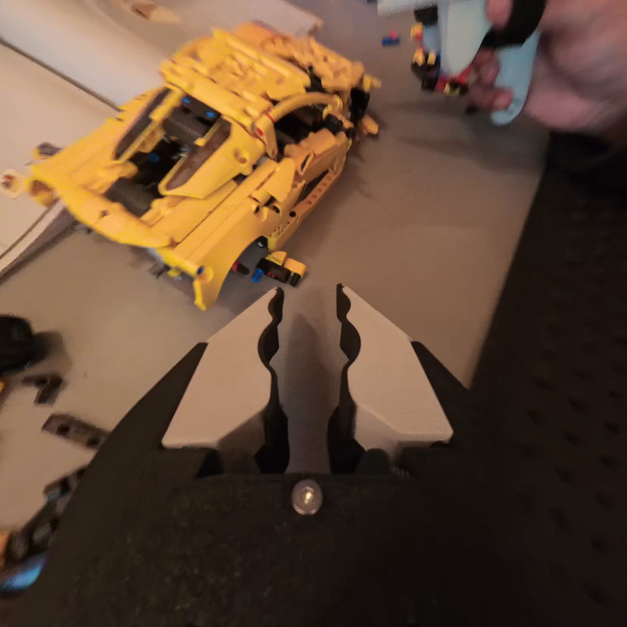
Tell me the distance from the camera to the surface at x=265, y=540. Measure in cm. 4.4
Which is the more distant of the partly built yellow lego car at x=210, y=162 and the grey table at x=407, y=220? grey table
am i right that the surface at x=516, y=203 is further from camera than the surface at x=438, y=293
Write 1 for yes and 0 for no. 1
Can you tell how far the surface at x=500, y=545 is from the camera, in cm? 4.4
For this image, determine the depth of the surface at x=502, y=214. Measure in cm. 23.7
